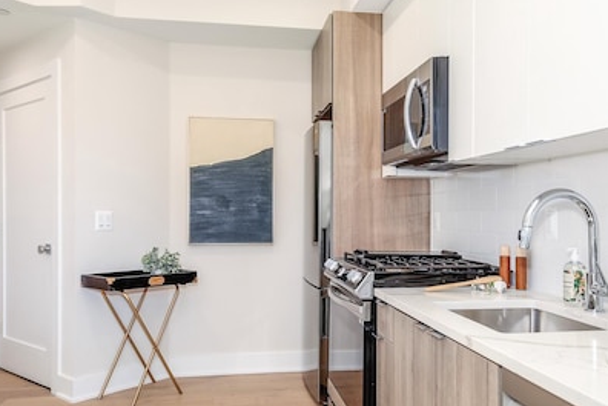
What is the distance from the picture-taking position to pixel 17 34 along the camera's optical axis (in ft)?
13.9

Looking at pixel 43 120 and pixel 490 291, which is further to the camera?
pixel 43 120

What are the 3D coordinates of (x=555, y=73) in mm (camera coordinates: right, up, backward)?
(674, 349, -1530)

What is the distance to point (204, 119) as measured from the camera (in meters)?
4.30

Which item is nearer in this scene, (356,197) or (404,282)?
(404,282)

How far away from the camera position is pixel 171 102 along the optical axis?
14.2ft

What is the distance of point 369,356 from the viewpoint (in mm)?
2402

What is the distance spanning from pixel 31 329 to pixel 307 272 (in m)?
1.96

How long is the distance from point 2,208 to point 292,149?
2.18 meters

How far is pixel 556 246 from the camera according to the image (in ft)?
7.03

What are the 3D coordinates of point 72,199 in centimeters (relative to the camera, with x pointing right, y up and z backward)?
(-141, 2, -385)

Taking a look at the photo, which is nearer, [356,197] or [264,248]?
[356,197]

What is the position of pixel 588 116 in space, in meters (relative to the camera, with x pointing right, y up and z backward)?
(0.70, 0.21, -1.38)

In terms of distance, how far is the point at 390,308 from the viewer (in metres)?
2.17

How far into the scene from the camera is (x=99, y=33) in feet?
13.0

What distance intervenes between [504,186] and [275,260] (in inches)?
85.7

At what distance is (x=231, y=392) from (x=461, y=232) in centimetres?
189

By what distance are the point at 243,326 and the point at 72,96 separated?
1902 mm

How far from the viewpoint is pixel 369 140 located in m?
3.35

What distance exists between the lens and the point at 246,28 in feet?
13.0

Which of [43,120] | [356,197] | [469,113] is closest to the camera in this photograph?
[469,113]

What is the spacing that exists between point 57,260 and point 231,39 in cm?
185

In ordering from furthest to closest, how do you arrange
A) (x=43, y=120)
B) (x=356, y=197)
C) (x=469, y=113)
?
1. (x=43, y=120)
2. (x=356, y=197)
3. (x=469, y=113)
